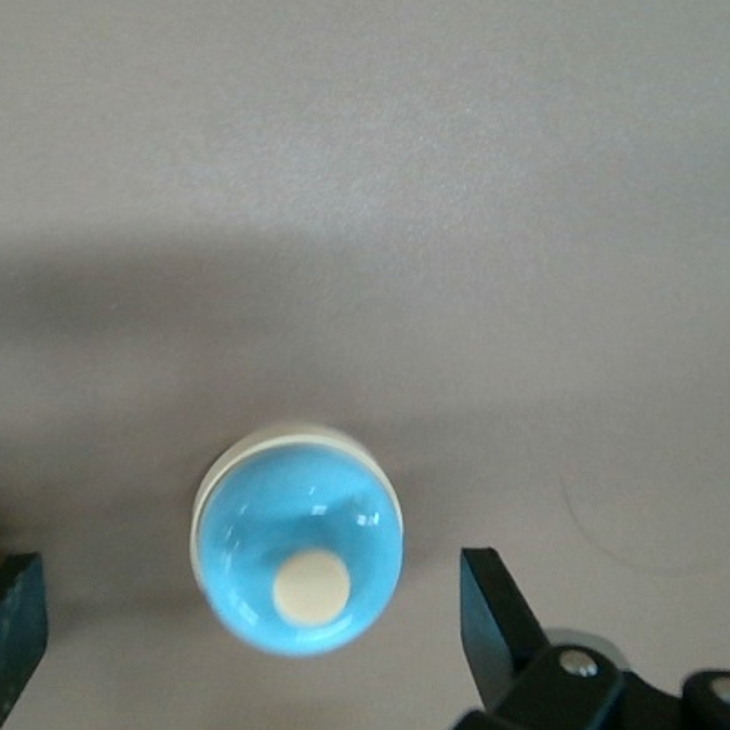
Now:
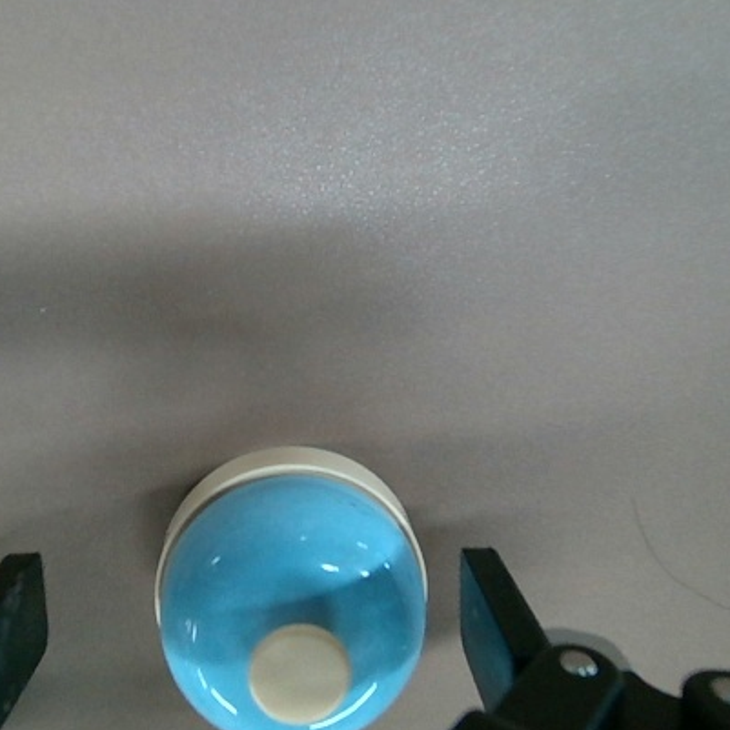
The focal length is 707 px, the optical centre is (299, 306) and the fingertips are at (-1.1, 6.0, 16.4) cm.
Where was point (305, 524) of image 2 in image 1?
[315, 479]
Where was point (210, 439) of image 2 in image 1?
[236, 416]
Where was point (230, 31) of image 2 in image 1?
[273, 99]
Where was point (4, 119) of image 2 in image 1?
[92, 154]
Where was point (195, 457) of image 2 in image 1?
[223, 430]
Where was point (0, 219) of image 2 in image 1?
[82, 233]
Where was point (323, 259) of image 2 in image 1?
[333, 278]
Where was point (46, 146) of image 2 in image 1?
[123, 178]
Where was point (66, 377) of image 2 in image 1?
[123, 362]
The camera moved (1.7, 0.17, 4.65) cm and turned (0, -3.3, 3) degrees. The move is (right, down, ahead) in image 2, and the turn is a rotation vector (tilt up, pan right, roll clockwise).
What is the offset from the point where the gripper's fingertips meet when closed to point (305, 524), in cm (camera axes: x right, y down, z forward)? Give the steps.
In image 1: (315, 479)
Lens distortion: small
With the camera's turn undone = (315, 479) rotated by (0, 3.3, -3) degrees = (365, 477)
Shift in x = 365 − 305 = 60 px
Pixels from centre = 365 − 299 = 66 px
Depth = (focal length × move right − pixels from centre × move ahead) / shift = (707 × 1.7 − 66 × 4.65) / 60 = (1201.9 − 306.9) / 60 = 895 / 60 = 14.9 cm
Right of the camera = (x − centre x) × depth / focal length = (305 − 299) × 14.9 / 707 = 0.1 cm
Down from the camera = (y − centre y) × depth / focal length = (524 − 306) × 14.9 / 707 = 4.6 cm
From the fingertips = (right, down, depth) − fingertips = (0.1, 4.6, 14.9) − (-1.1, 6.0, 16.4) = (1.2, -1.4, -1.5) cm
Would closing now pinch that exact spot? maybe
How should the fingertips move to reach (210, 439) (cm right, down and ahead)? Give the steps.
In image 1: (236, 416)
Lens distortion: small
With the camera's turn undone = (236, 416) rotated by (0, 3.3, -3) degrees = (283, 418)
Shift in x = 283 − 210 = 73 px
Pixels from centre = 283 − 299 = -16 px
Depth = (focal length × move right − pixels from centre × move ahead) / shift = (707 × 1.7 − (-16) × 4.65) / 73 = (1201.9 − (-74.4)) / 73 = 1276.3 / 73 = 17.5 cm
Right of the camera = (x − centre x) × depth / focal length = (210 − 299) × 17.5 / 707 = -2.2 cm
Down from the camera = (y − centre y) × depth / focal length = (439 − 306) × 17.5 / 707 = 3.3 cm
From the fingertips = (right, down, depth) − fingertips = (-2.2, 3.3, 17.5) − (-1.1, 6.0, 16.4) = (-1.1, -2.7, 1.1) cm
Would closing now pinch that exact spot? no
